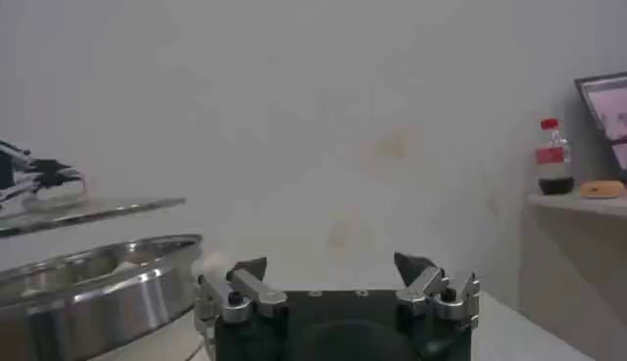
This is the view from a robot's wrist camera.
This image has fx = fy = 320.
Q1. If I'm looking through this camera, how far away is pixel x=146, y=26? In cm, please. Digits only.
A1. 63.8

Q2. distance camera pixel x=283, y=34
In cm, please. Digits only.
A2. 68.5

Q3. Which one is more distant from the lens: pixel x=8, y=154 or pixel x=61, y=276?
A3. pixel x=61, y=276

Q4. Could you tell me how far apart pixel x=456, y=126 and pixel x=84, y=242 really are? In cm, please. Digits only.
A4. 85.3

Q5. I want to know how far pixel x=84, y=242 is from the camera. In cm, please. Digits only.
A5. 65.8

